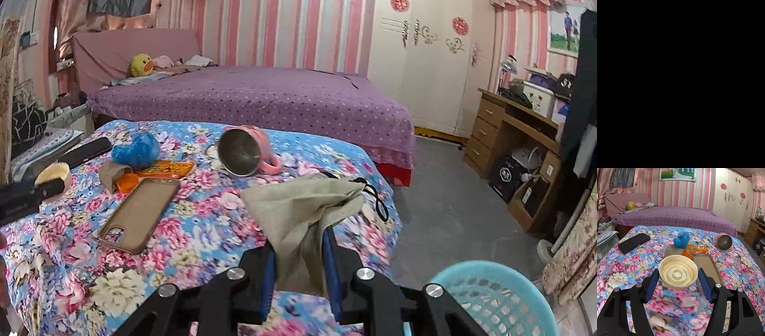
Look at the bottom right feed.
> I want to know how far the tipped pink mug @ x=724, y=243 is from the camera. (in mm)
337 millimetres.
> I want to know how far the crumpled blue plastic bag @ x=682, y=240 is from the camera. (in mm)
270 millimetres.
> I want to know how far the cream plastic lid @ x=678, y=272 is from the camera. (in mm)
125 millimetres.
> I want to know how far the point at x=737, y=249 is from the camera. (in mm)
347 millimetres.
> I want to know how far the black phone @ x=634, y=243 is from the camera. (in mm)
301 millimetres.
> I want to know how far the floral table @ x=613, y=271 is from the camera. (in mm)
181 millimetres.
